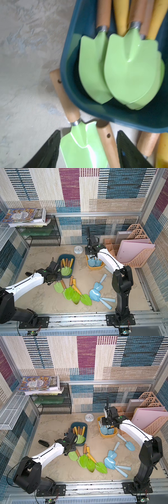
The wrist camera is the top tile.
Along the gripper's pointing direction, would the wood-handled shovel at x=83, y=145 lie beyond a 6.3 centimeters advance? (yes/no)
no
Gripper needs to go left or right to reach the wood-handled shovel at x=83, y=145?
left
